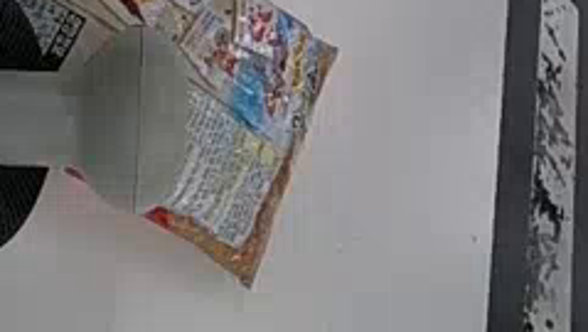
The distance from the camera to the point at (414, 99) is 19 in.
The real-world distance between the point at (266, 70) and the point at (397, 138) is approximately 8 in.
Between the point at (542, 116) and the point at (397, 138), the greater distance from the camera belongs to the point at (542, 116).
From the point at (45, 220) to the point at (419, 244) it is 13 in.
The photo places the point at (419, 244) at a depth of 19 in.
